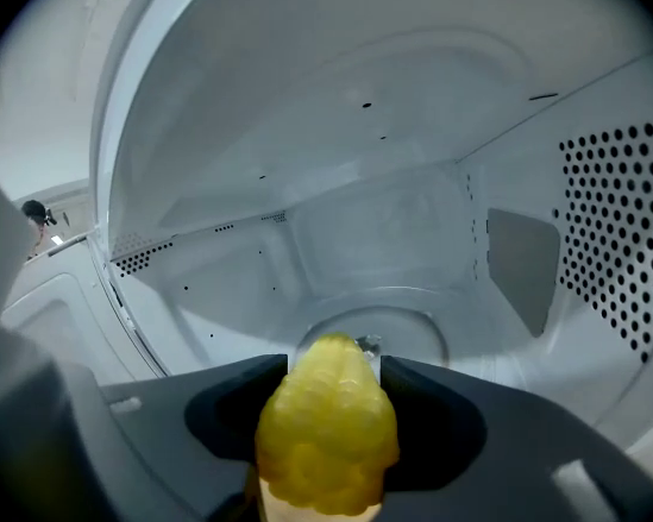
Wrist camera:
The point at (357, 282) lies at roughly 30.1 centimeters from the camera.
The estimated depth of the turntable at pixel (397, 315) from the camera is 21.8 centimeters.
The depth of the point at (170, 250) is 15.0 centimeters.
